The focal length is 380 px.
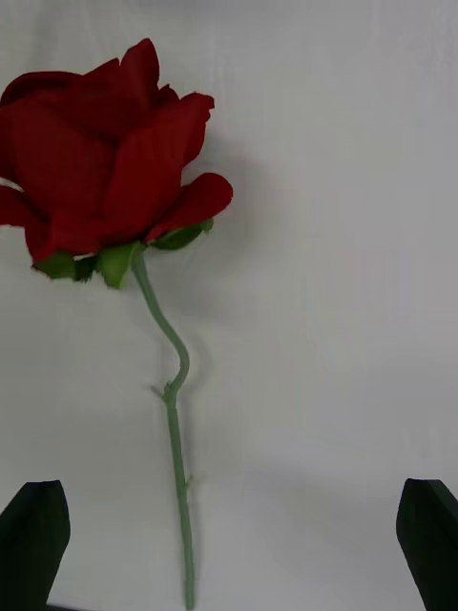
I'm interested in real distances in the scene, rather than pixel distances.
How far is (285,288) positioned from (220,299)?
3.2 cm

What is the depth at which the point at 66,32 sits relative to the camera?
0.162 m

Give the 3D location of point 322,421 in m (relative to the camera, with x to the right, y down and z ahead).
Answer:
(0.052, 0.060, 0.197)

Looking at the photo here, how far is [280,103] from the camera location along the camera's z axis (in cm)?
15.9

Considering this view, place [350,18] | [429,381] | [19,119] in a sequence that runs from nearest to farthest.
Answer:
[19,119] < [350,18] < [429,381]

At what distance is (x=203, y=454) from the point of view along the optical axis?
0.213m

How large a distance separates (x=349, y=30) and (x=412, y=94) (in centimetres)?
3.6

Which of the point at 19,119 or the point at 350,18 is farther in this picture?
the point at 350,18

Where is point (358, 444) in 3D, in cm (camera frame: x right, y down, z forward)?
(7.1, 7.3, 19.8)

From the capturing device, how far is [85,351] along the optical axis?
8.05 inches

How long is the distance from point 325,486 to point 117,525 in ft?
0.438

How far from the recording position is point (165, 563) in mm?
240

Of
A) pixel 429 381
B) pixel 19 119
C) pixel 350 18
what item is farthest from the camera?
pixel 429 381

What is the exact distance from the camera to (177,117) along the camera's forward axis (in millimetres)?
116

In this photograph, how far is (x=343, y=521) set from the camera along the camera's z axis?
213 mm

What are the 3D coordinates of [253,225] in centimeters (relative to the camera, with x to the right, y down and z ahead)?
(1.4, -3.8, 17.4)

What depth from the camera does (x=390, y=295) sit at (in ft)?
0.573

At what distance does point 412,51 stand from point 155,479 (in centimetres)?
24.7

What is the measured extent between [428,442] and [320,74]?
183 mm

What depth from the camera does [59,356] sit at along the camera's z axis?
0.208 meters

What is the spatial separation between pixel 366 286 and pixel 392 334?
0.027 metres

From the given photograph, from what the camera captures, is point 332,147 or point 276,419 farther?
point 276,419

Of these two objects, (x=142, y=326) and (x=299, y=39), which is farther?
(x=142, y=326)
